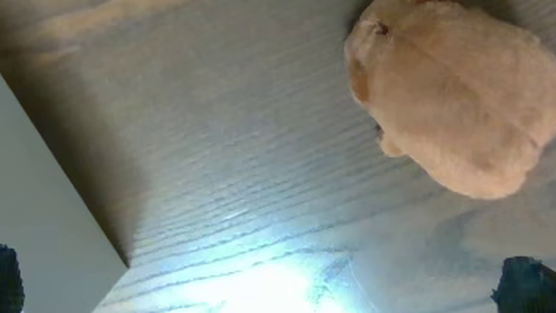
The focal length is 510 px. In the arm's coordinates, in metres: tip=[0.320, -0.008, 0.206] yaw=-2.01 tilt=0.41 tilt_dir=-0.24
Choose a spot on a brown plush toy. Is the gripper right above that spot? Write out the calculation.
Brown plush toy: pixel (456, 77)
Spot straight below the gripper: (286, 154)
Error right in the image ≈ 0.077 m
Error up in the image ≈ 0.044 m
Image right, in the arm's axes = (cos(yaw), sin(yaw)) = (cos(-2.01), sin(-2.01)) = (-0.425, -0.905)
Image up, in the arm's axes = (-sin(yaw), cos(yaw)) = (0.905, -0.425)
Move = error right · image right + error up · image up = 0.077 · (-0.425, -0.905) + 0.044 · (0.905, -0.425) = (0.007, -0.088) m
Target = tip + move = (0.320, -0.008) + (0.007, -0.088) = (0.327, -0.096) m
Distance to move = √(0.007² + (-0.088)²) = 0.088 m
Lined up (within 0.02 m)? 0.088 ≥ 0.02, so no
